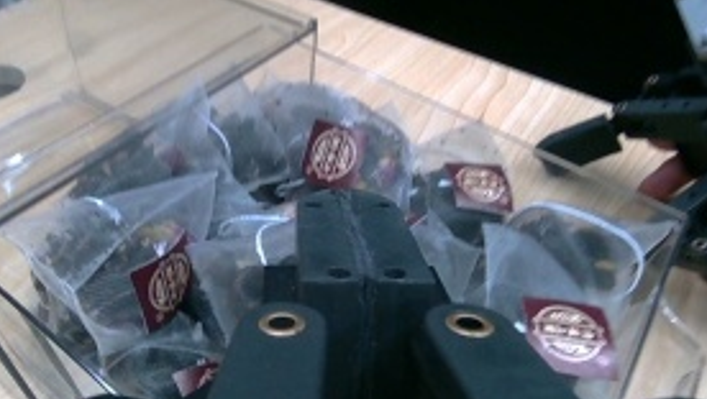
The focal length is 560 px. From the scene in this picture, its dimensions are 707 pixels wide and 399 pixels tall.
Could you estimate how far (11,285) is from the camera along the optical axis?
0.135 m

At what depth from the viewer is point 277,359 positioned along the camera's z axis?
0.211 feet

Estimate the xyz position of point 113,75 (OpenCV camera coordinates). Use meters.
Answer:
(-0.144, -0.075, 0.319)

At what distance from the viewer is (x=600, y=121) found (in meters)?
0.323

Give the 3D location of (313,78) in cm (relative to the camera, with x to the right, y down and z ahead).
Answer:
(-1.6, -4.9, 22.3)

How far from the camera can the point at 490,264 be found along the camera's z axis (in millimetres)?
147

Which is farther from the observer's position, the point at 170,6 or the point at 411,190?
the point at 170,6

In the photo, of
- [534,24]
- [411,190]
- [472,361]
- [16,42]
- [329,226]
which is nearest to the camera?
[472,361]

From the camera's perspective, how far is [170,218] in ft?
0.457

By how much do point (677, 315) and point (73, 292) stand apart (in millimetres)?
268

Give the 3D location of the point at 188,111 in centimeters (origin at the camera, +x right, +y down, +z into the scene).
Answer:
(-5.1, -2.7, 16.8)

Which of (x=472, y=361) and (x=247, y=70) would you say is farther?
(x=247, y=70)

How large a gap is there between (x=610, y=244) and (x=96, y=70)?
294mm

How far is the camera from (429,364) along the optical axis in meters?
0.072

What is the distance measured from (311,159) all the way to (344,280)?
10.2cm

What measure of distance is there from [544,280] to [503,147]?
59 millimetres

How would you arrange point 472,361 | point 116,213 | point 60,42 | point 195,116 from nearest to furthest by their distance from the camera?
point 472,361, point 116,213, point 195,116, point 60,42

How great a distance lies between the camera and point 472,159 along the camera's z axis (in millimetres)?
197

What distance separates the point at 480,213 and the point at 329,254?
98mm

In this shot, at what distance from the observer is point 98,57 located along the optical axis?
317 millimetres

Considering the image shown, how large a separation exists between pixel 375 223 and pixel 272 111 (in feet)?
0.318

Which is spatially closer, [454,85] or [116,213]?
[116,213]

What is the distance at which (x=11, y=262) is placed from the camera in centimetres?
13.4
